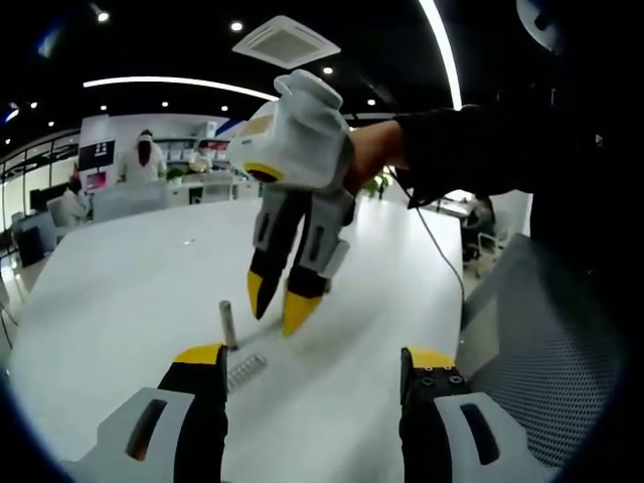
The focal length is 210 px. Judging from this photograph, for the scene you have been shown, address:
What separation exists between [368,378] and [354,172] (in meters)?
0.194

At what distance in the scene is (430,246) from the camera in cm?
67.2

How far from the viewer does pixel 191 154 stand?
3500 mm

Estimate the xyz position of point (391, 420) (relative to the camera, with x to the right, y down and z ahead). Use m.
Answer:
(0.063, 0.149, 0.135)

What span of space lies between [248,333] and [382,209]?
125.8cm

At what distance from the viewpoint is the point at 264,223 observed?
187mm

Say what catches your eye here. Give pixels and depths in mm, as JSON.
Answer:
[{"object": "spring", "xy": [246, 369], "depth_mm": 175}]

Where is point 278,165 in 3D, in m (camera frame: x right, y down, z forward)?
(-0.024, -0.049, 0.116)

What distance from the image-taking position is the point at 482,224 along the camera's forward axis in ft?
8.818

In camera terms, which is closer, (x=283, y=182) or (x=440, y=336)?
(x=283, y=182)

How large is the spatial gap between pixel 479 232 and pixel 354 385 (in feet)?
12.026

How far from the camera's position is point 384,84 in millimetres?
2865

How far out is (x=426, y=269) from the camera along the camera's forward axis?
470 mm

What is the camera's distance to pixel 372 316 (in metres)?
0.284

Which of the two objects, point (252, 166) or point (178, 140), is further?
point (178, 140)

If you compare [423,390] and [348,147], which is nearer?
[423,390]

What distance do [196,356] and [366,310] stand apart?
25.3 centimetres

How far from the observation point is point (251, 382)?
0.163 meters
